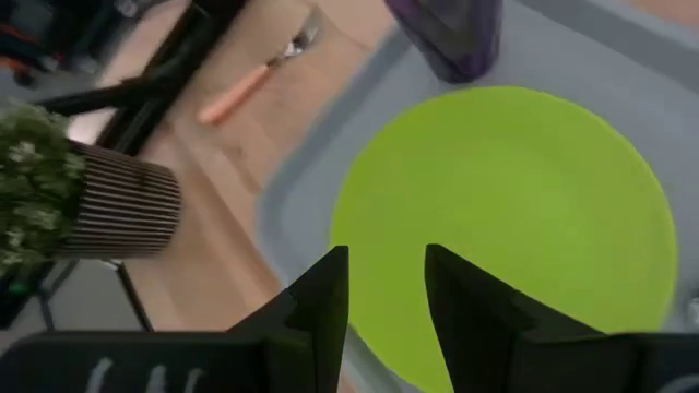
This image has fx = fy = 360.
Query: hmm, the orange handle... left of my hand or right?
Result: Going by the photo, left.
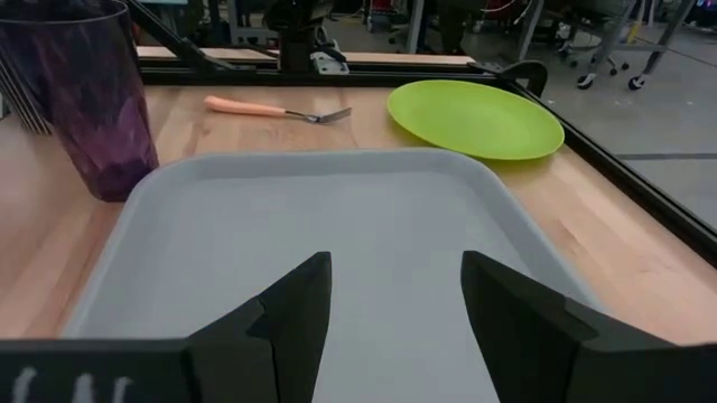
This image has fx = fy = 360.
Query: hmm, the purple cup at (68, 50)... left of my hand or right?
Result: Going by the photo, left.
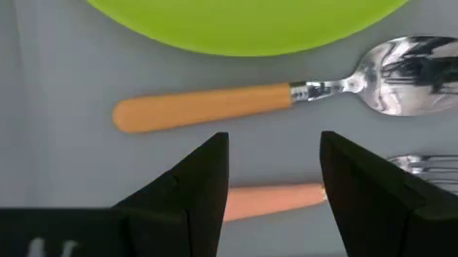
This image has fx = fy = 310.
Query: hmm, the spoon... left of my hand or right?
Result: Going by the photo, right.
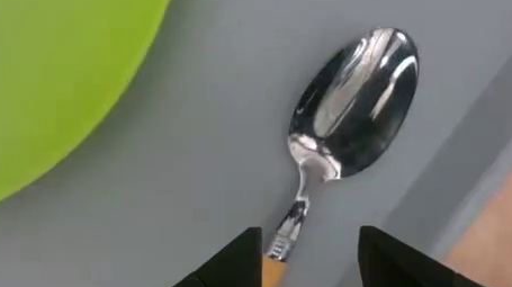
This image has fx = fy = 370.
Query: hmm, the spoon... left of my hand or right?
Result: Going by the photo, right.
